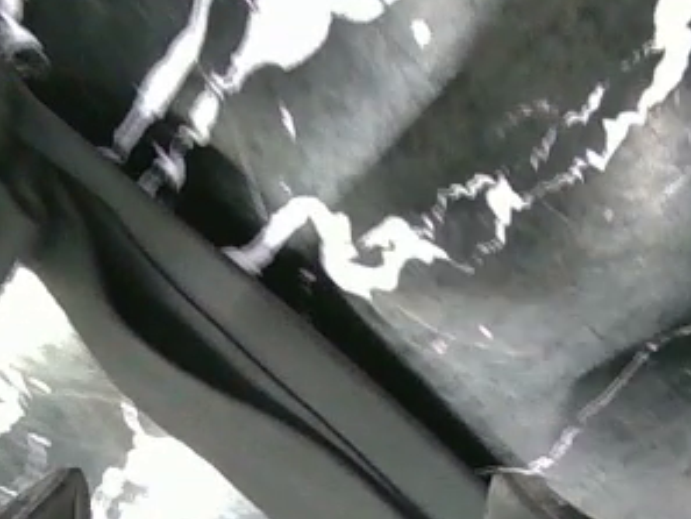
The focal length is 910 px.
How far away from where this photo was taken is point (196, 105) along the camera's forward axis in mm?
168

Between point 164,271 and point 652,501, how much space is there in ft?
0.335

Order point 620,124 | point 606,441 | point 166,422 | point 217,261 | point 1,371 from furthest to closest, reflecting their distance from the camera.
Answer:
point 1,371, point 166,422, point 217,261, point 606,441, point 620,124

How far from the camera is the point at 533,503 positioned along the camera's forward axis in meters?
0.126

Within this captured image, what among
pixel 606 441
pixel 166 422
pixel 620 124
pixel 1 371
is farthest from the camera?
pixel 1 371

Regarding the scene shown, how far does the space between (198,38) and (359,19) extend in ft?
0.104

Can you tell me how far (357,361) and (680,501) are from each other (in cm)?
6.2

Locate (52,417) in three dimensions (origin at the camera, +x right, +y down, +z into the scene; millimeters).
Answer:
(-77, 42, 233)

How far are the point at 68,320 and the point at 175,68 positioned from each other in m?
0.075

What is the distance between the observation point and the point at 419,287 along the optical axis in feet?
0.527

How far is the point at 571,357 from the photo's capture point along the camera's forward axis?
15.2 cm

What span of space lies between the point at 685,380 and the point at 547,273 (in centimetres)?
2.7

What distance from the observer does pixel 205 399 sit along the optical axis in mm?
193

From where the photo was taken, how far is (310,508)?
0.641 ft

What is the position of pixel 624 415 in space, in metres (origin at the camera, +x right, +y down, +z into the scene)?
(0.046, 0.026, 0.151)

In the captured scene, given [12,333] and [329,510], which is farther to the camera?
[12,333]

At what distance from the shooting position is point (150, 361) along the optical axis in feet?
0.642

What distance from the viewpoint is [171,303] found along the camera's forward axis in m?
0.188

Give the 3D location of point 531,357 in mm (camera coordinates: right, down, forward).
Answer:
(31, 17, 156)

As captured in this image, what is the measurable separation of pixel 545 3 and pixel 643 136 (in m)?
0.023

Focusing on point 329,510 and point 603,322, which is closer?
point 603,322

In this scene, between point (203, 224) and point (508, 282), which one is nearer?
point (508, 282)

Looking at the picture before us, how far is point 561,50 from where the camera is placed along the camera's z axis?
0.133m
